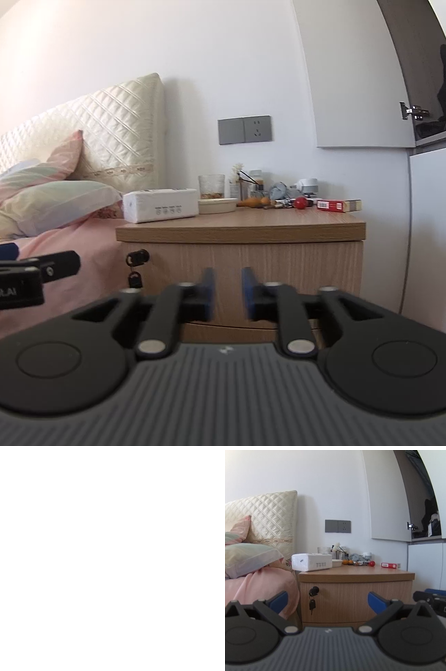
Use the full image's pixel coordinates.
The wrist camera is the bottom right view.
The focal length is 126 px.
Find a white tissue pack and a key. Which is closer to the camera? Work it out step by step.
White tissue pack: at (311, 561), depth ≈ 41.0 cm
Key: at (312, 604), depth ≈ 35.1 cm
Depths: 35.1 < 41.0
Closer to the camera: key
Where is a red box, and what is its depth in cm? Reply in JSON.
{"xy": [390, 565], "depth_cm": 52.4}
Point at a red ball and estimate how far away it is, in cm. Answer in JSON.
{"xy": [372, 563], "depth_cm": 60.7}
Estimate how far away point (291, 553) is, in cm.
69.2
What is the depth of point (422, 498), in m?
0.779
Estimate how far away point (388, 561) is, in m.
0.841
